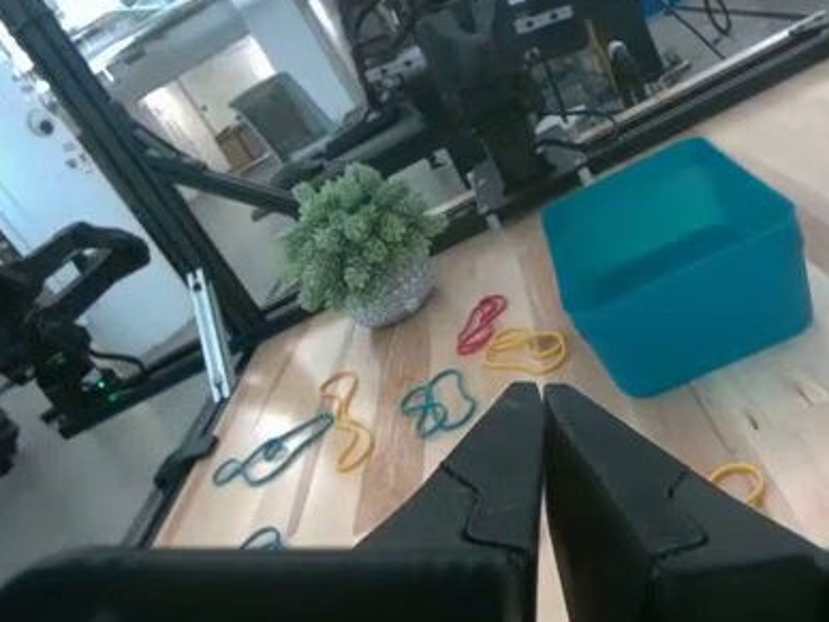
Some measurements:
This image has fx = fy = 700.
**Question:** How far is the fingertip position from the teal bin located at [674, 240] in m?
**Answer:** Around 0.398 metres, I'd say.

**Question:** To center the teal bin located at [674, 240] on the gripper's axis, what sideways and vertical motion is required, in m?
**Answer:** It's 0.126 metres right and 0.082 metres down.

